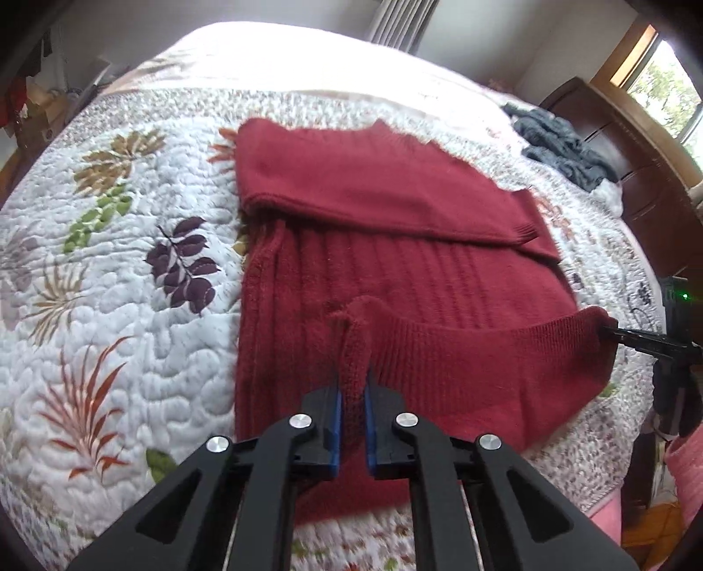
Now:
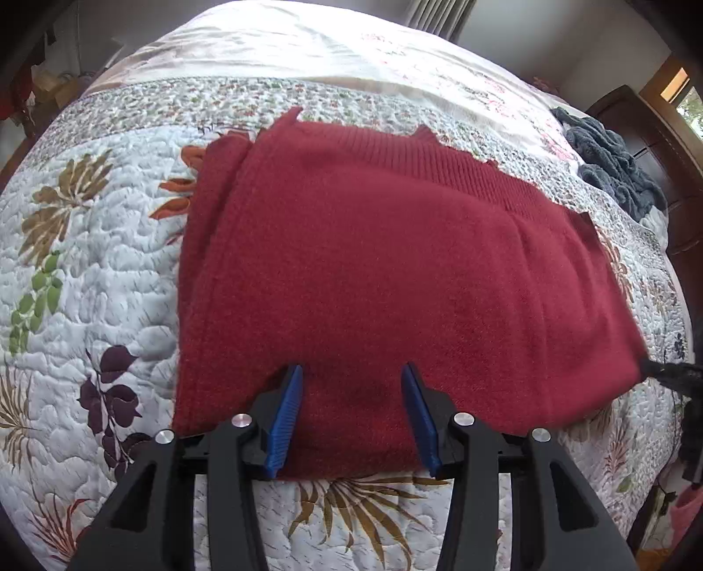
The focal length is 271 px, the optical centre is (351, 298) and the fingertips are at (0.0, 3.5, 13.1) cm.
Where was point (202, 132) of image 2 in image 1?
[229, 122]
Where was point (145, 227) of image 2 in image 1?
[203, 166]
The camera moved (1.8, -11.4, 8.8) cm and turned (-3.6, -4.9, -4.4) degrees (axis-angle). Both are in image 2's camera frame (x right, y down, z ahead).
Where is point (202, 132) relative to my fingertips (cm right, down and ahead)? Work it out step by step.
In image 1: (229, 122)
Lens distortion: large, but it mostly cancels out here
Without the rotation = (229, 122) rotated by (3.6, 4.9, 4.4) degrees = (266, 95)
Parallax in x = 266 − 202 = 64 px
Pixels from centre = 266 − 351 = -85 px
Depth = (focal length × move right − pixels from centre × move ahead) ÷ parallax = (271 × 1.8 − (-85) × 8.8) ÷ 64 = (487.8 − (-748)) ÷ 64 = 1235.8 ÷ 64 = 19.3 cm
Right of the camera ≈ -14.3 cm
Down from the camera ≈ -15.9 cm
From the fingertips = (right, down, depth) − fingertips = (-14.3, -15.9, 19.3) − (0.0, 3.5, 13.1) = (-14.3, -19.4, 6.2) cm
If I closed now, would that point be between the fingertips? no
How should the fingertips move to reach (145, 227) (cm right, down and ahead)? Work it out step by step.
In image 1: (203, 166)
Lens distortion: too large to triangulate
Depth by eye ≈ 13.8 cm
Right of the camera ≈ -13.9 cm
Down from the camera ≈ -4.8 cm
From the fingertips = (right, down, depth) − fingertips = (-13.9, -4.8, 13.8) − (0.0, 3.5, 13.1) = (-13.9, -8.3, 0.7) cm
If I closed now, would that point be between the fingertips? no
